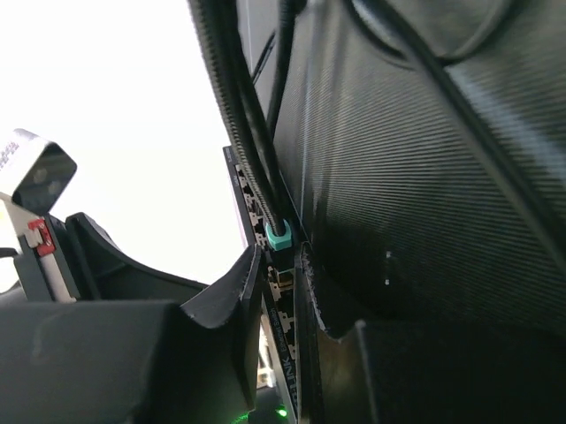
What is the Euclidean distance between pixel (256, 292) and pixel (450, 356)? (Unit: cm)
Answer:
7.1 cm
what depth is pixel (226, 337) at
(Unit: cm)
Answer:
5.0 cm
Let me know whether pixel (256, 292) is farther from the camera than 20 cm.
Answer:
Nope
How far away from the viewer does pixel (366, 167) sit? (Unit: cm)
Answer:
8.3 cm
